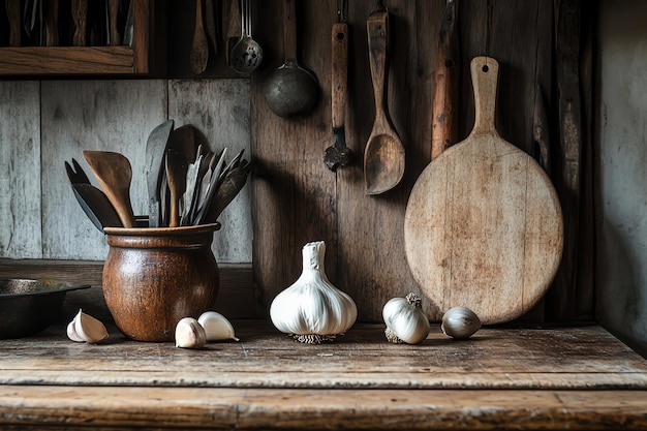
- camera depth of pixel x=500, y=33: 1.6 meters
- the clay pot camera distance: 1.4 meters
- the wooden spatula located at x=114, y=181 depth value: 1.5 meters
